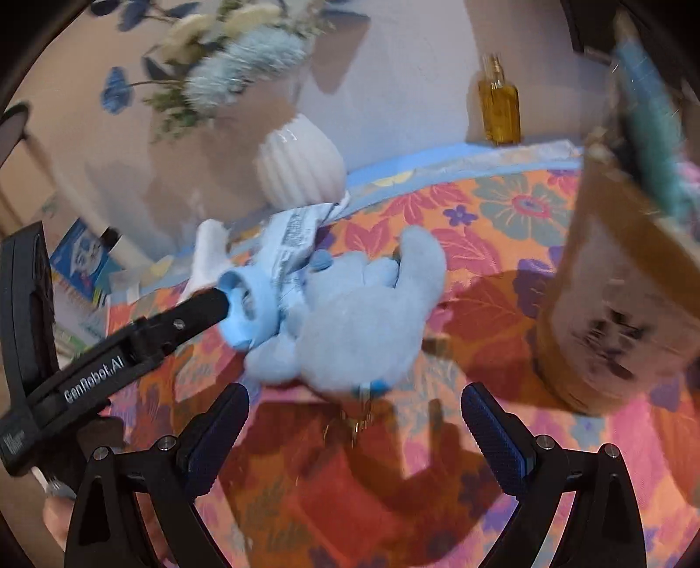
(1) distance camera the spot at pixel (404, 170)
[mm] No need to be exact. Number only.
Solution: 301
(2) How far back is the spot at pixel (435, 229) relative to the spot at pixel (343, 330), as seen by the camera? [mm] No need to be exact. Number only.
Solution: 91
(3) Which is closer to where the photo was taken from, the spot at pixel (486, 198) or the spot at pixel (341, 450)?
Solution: spot at pixel (341, 450)
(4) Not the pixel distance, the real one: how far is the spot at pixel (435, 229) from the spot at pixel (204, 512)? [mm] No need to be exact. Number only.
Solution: 308
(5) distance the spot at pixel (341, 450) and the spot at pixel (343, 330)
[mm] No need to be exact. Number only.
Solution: 78
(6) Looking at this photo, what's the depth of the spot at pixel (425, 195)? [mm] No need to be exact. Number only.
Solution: 246
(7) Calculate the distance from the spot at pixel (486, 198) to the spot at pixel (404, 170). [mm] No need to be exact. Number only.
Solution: 125
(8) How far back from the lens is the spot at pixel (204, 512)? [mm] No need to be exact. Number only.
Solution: 142
